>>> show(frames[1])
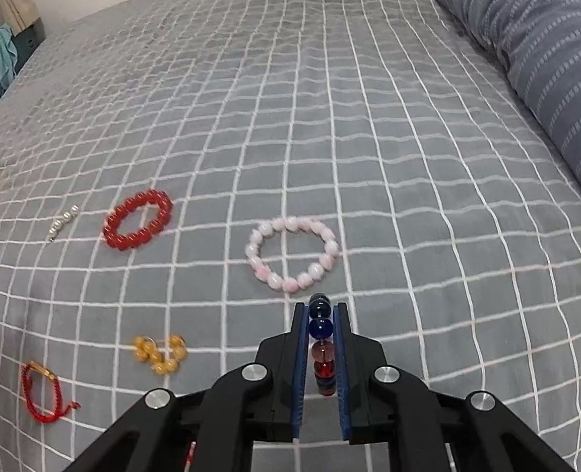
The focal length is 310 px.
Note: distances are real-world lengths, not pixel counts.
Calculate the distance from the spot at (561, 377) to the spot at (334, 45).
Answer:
The spot at (561, 377) and the spot at (334, 45) are 59.4 cm apart.
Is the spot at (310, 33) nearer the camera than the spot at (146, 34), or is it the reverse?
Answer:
Of the spot at (310, 33) and the spot at (146, 34), the camera is closer to the spot at (310, 33).
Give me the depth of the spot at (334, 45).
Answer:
Along the camera's viewing axis, the spot at (334, 45) is 49.1 cm out.
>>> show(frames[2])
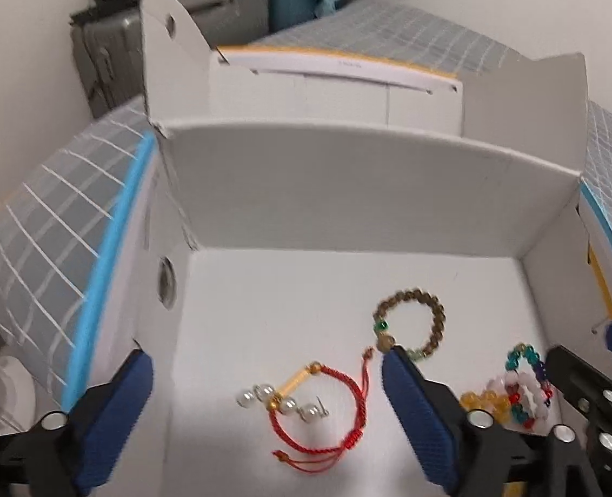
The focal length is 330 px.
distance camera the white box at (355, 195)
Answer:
The range from the camera to the white box at (355, 195) is 22.8 cm.
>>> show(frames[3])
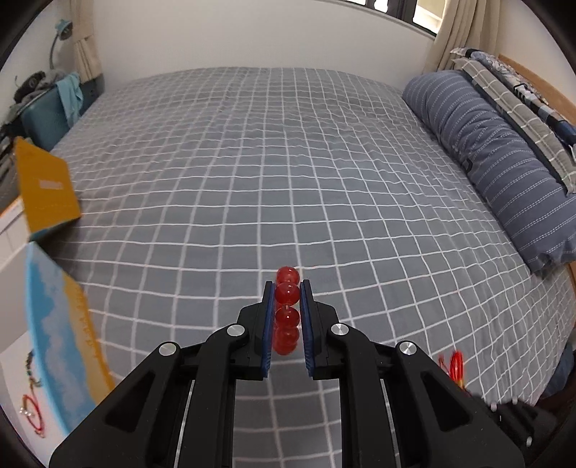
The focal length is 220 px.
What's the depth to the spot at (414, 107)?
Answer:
Looking through the camera, the spot at (414, 107) is about 69.7 cm away.
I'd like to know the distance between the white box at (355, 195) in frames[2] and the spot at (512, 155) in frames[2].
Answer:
Measured in 3D, the distance from the white box at (355, 195) in frames[2] to the spot at (512, 155) in frames[2] is 12.4 cm.
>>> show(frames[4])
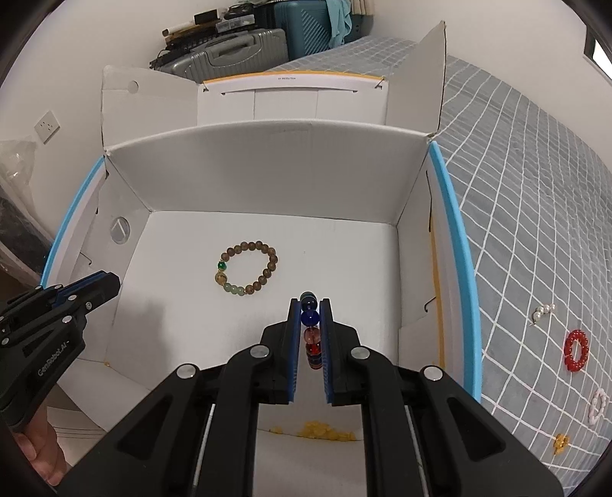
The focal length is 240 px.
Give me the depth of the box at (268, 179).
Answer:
The box at (268, 179) lies at roughly 21.5 cm from the camera.
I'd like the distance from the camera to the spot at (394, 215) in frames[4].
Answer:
Seen from the camera, the spot at (394, 215) in frames[4] lies at a depth of 23.7 cm.
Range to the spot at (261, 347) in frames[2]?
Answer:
The distance from the camera to the spot at (261, 347) in frames[2] comes out to 22.4 cm.
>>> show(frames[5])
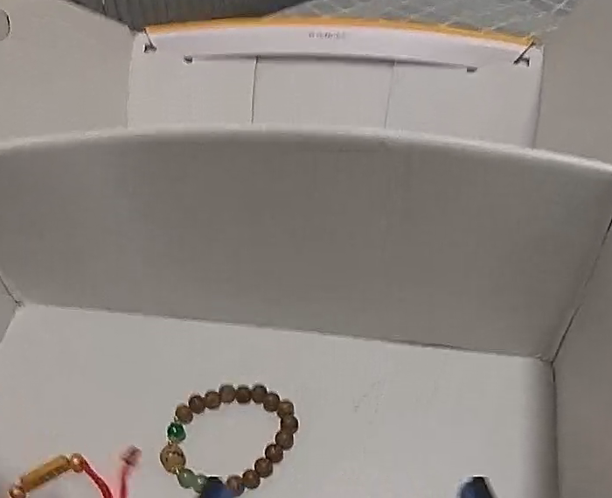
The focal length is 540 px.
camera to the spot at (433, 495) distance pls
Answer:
The range from the camera to the spot at (433, 495) is 20.9 cm.
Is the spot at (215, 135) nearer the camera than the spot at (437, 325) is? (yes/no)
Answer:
yes
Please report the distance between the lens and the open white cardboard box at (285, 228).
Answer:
The open white cardboard box at (285, 228) is at a depth of 23.5 cm.
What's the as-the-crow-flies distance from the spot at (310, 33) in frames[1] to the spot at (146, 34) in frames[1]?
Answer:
The segment joining the spot at (310, 33) in frames[1] and the spot at (146, 34) in frames[1] has a length of 46.4 cm.
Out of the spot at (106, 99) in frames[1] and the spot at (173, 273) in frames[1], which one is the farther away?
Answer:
As for the spot at (106, 99) in frames[1] and the spot at (173, 273) in frames[1], the farther away is the spot at (106, 99) in frames[1].
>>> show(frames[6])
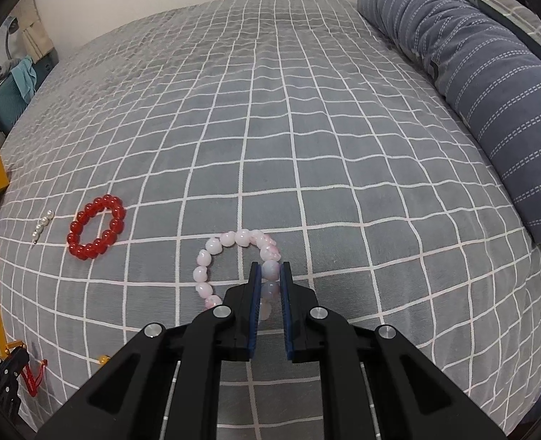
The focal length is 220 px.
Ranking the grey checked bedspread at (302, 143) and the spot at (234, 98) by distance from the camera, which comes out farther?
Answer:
Between the grey checked bedspread at (302, 143) and the spot at (234, 98), the one lying at greater depth is the spot at (234, 98).
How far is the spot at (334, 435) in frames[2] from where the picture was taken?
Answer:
Along the camera's viewing axis, the spot at (334, 435) in frames[2] is 19.3 cm out.
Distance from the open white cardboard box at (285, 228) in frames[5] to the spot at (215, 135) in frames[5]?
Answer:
The distance from the spot at (215, 135) in frames[5] to the open white cardboard box at (285, 228) in frames[5] is 5.2 cm.
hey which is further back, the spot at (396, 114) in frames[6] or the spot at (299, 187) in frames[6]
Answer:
For the spot at (396, 114) in frames[6] versus the spot at (299, 187) in frames[6], the deeper object is the spot at (396, 114) in frames[6].
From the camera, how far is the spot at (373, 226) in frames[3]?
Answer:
The spot at (373, 226) in frames[3] is at a depth of 33.1 cm.
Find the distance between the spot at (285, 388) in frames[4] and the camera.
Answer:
The camera is separated from the spot at (285, 388) in frames[4] by 6.4 cm.
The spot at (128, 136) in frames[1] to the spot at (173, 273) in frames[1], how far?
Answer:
The vector from the spot at (128, 136) in frames[1] to the spot at (173, 273) in frames[1] has a length of 25.7 cm.
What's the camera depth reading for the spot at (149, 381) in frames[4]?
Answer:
The camera sees the spot at (149, 381) in frames[4] at a depth of 17.6 cm.
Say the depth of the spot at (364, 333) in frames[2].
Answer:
The spot at (364, 333) in frames[2] is at a depth of 23.7 cm.
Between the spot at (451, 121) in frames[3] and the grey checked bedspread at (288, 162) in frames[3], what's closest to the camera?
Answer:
Measured from the camera, the closer of the spot at (451, 121) in frames[3] and the grey checked bedspread at (288, 162) in frames[3] is the grey checked bedspread at (288, 162) in frames[3].
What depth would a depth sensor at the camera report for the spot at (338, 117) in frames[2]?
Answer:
The distance between the lens and the spot at (338, 117) in frames[2] is 39.9 cm.
